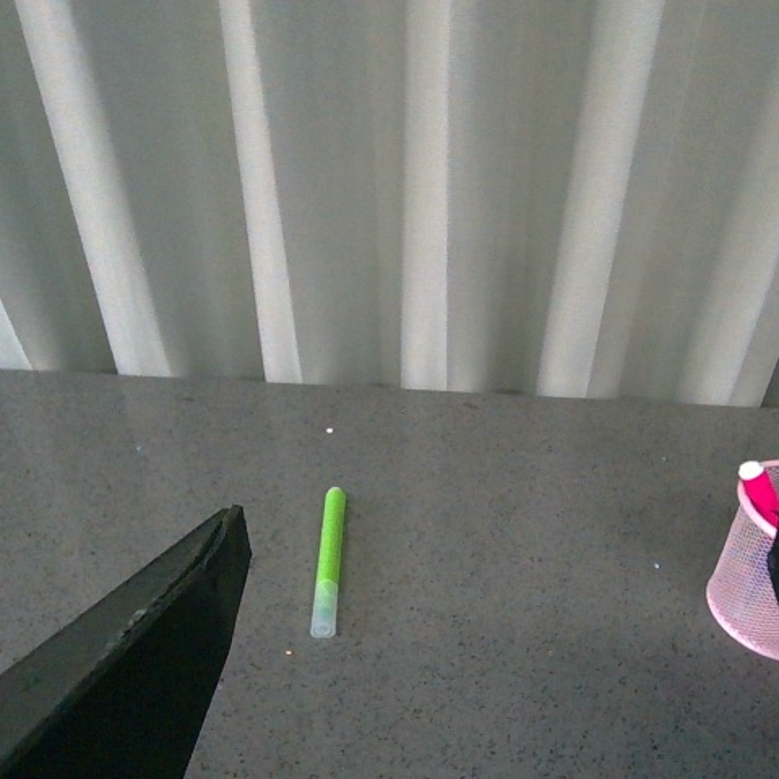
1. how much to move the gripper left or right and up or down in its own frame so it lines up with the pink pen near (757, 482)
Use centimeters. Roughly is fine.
Right: 19 centimeters / down: 18 centimeters.
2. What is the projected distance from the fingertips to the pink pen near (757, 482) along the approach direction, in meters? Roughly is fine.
0.25 meters.
